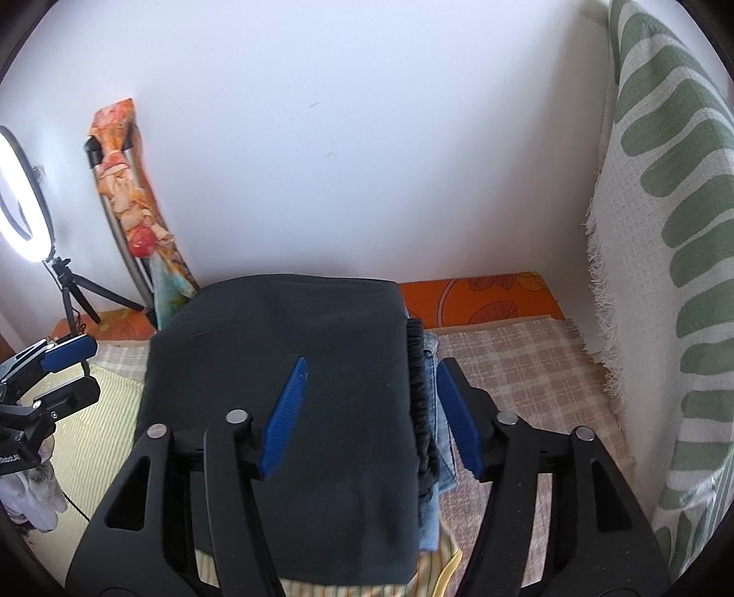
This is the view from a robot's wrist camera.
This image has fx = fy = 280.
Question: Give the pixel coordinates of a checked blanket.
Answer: (518, 367)

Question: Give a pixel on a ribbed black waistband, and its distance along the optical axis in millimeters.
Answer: (420, 404), 150 millimetres

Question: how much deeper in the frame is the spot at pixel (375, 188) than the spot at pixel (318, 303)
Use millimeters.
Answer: About 46 millimetres.

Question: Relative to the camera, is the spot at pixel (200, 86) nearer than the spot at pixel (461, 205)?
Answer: Yep.

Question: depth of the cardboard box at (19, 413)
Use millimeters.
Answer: Cardboard box not found.

